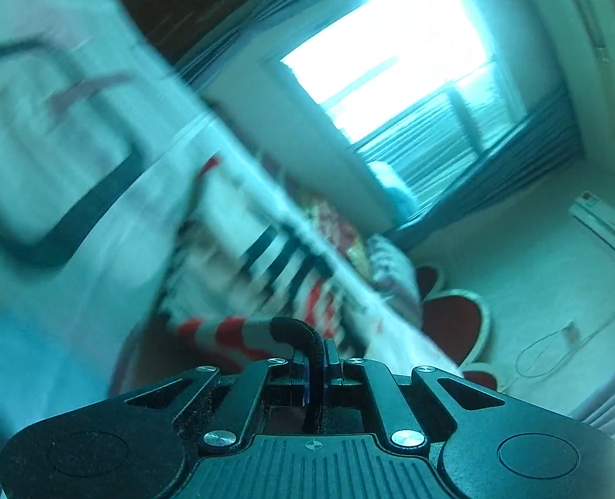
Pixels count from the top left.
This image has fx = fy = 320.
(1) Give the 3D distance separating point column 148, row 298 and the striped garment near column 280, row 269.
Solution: Roughly 20.4cm.
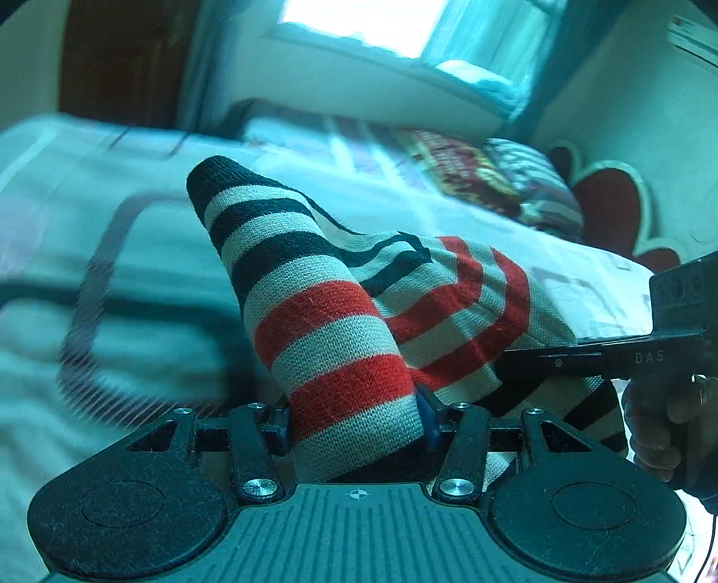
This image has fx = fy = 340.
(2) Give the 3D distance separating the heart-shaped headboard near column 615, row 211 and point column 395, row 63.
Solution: Roughly 152.8cm.
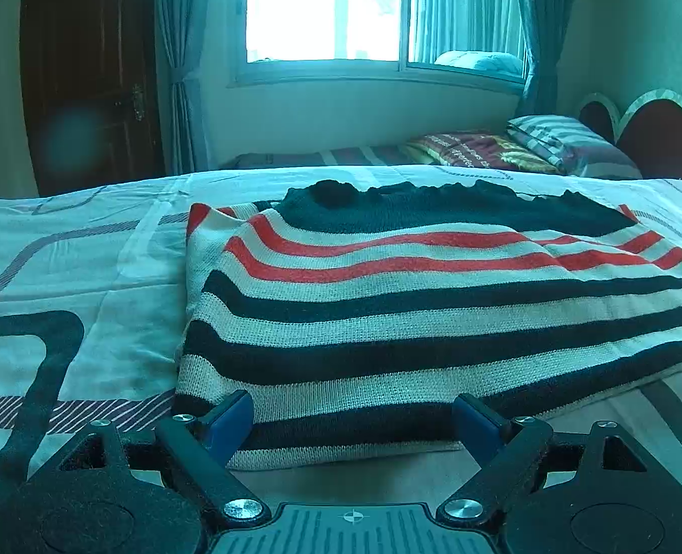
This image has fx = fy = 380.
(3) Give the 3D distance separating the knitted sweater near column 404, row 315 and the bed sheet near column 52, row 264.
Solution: Roughly 29.2cm.
